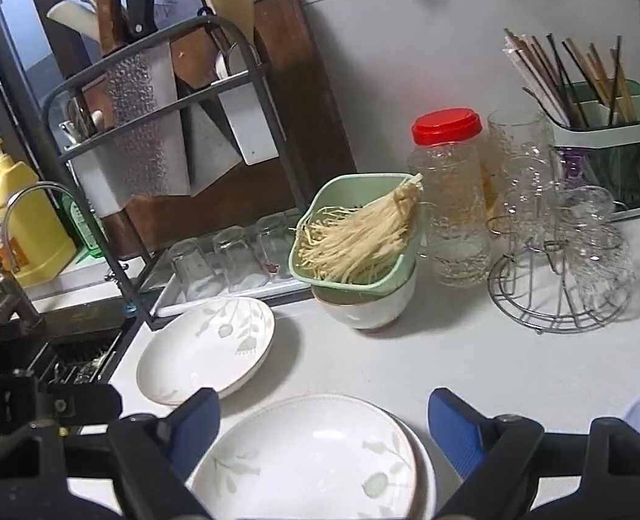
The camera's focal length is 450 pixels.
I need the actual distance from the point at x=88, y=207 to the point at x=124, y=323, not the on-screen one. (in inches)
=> From the point at x=88, y=207 to the point at x=124, y=323 it is 9 inches.
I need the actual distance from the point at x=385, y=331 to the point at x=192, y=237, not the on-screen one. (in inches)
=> From the point at x=385, y=331 to the point at x=192, y=237 it is 13 inches.
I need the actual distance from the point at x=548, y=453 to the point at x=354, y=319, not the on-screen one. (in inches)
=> From the point at x=548, y=453 to the point at x=354, y=319 it is 15 inches.
